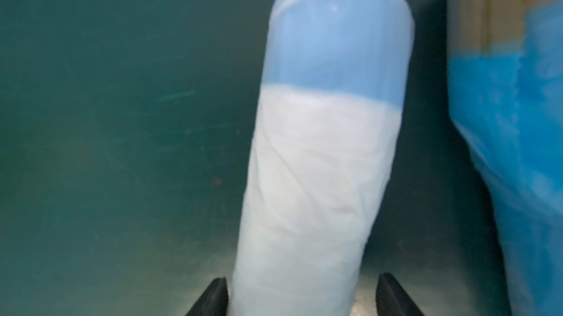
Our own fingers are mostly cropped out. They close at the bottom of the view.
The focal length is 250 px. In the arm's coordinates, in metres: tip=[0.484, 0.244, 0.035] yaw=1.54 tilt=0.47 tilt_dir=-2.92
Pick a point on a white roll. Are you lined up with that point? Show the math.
White roll: pixel (340, 27)
Going straight down, the gripper lands at: (303, 300)
Gap right in the picture ≈ 0.010 m
Gap up in the picture ≈ 0.083 m
Picture right, in the arm's axes = (cos(yaw), sin(yaw)) = (cos(1.54), sin(1.54)) = (0.031, 1.000)
Picture up, in the arm's axes = (-sin(yaw), cos(yaw)) = (-1.000, 0.031)
Move = gap right · picture right + gap up · picture up = 0.010 · (0.031, 1.000) + 0.083 · (-1.000, 0.031) = (-0.083, 0.013) m
New position = tip + move = (0.484, 0.244) + (-0.083, 0.013) = (0.401, 0.257) m
Distance to move = √((-0.083)² + 0.013²) = 0.084 m
Lined up (within 0.02 m)? 0.084 ≥ 0.02, so no
